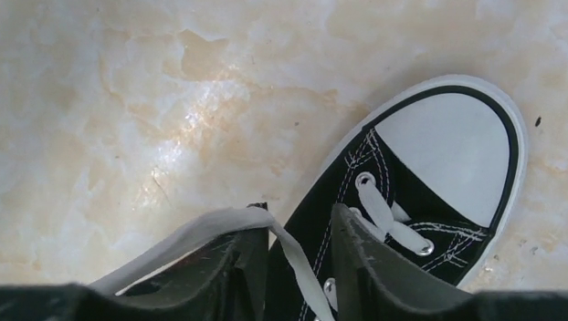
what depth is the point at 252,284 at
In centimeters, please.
9.8
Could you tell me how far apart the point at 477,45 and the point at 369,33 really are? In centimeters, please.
5.7
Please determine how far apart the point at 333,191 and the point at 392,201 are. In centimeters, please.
2.9
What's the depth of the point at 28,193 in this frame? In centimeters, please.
26.6
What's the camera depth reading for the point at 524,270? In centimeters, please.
19.9
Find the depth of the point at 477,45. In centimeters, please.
20.2
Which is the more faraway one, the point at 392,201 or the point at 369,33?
point at 369,33
